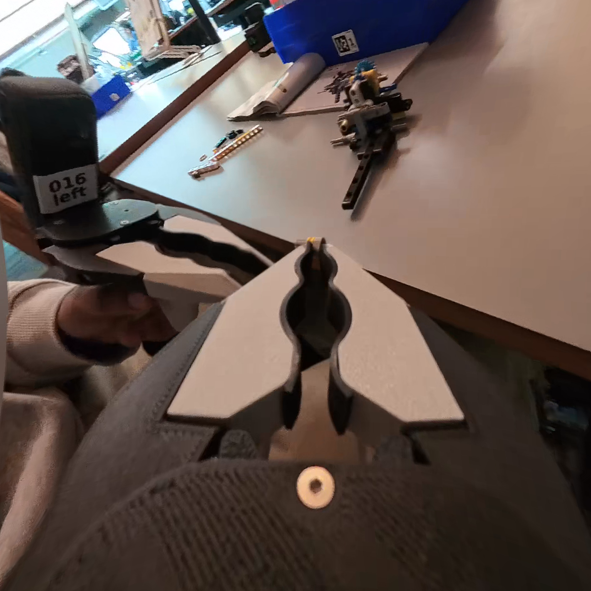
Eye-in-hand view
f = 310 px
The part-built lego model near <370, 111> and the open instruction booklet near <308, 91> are 25.7 centimetres apart.
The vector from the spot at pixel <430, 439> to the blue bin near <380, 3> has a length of 49.6 centimetres.
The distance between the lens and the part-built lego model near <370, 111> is 26.9 centimetres.
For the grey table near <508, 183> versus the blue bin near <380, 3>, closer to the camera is the grey table.
